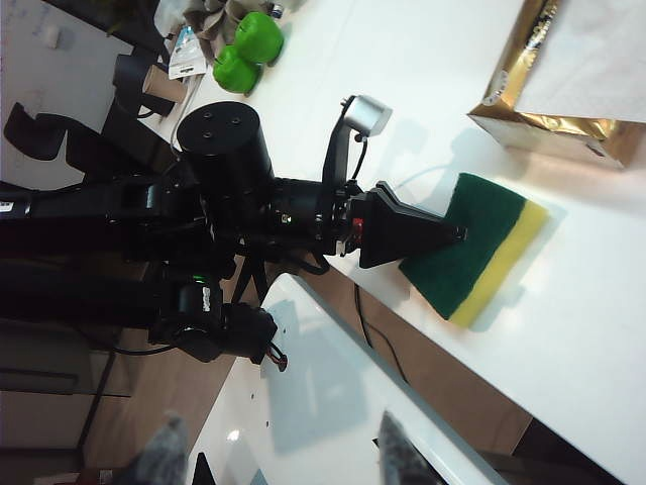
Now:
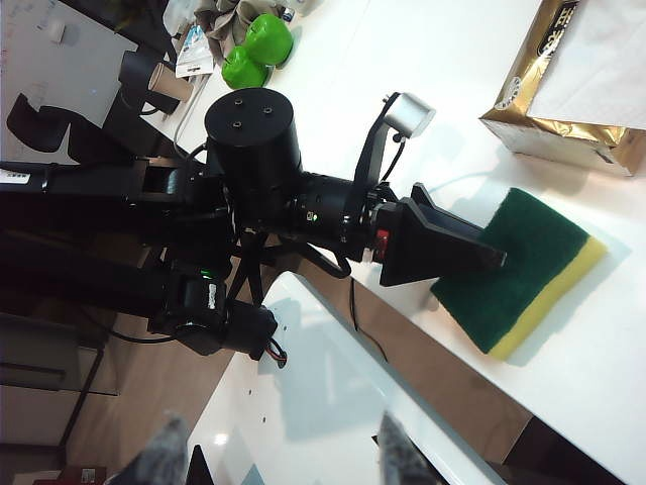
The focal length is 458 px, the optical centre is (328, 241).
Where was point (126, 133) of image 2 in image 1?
[126, 136]
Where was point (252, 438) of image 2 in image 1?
[256, 442]
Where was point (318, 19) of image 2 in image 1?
[308, 15]
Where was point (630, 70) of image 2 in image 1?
[618, 60]
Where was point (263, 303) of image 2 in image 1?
[263, 306]
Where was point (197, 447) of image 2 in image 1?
[201, 454]
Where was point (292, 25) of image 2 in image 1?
[282, 22]
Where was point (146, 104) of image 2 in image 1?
[142, 107]
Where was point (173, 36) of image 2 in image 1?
[165, 37]
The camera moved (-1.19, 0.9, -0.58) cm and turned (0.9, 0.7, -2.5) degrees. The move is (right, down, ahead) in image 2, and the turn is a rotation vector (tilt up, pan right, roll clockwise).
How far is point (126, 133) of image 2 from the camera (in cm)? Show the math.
In image 1: (126, 136)
Lens distortion: small
Without the rotation = (126, 136) rotated by (-0.9, -0.7, 2.5) degrees = (125, 134)
Disparity in x = 125 - 126 = -1 px, too small to triangulate
Estimated depth ~ 344.8 cm
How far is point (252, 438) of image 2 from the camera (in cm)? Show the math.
In image 1: (256, 442)
Lens distortion: small
Without the rotation = (256, 442) rotated by (-0.9, -0.7, 2.5) degrees = (241, 448)
Disparity in x = 241 - 252 = -11 px
Pixels from centre = 241 - 328 = -87 px
Depth = (focal length * move right - pixels from centre * move ahead) / disparity = (458 * (-1.19) - (-87) * (-0.58)) / (-11) = (-545.02 - 50.46) / (-11) = -595.48 / (-11) = 54.1 cm
